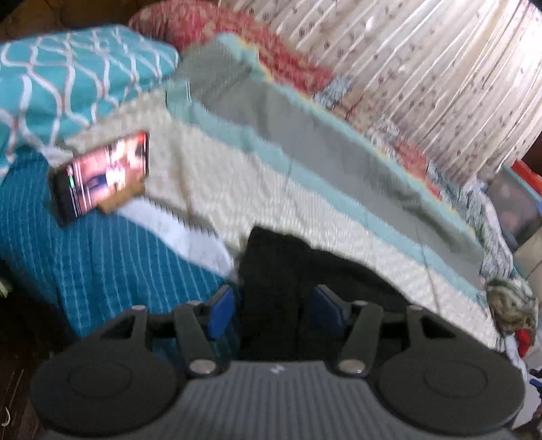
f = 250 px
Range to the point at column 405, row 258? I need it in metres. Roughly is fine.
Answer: 0.56 metres.
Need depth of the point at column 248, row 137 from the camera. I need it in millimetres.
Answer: 539 millimetres.
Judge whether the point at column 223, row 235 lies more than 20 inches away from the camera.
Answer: No.
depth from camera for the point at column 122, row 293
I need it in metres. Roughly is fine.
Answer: 0.20 metres.
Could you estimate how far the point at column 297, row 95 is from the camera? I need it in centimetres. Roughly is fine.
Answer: 71 centimetres.
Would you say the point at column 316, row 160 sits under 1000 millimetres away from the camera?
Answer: Yes.
